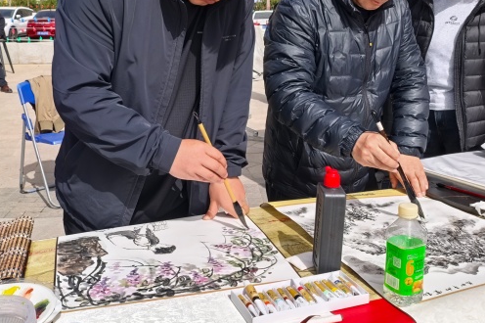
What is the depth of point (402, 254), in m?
0.862
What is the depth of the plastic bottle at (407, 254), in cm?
89.0
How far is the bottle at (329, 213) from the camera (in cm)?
99.8
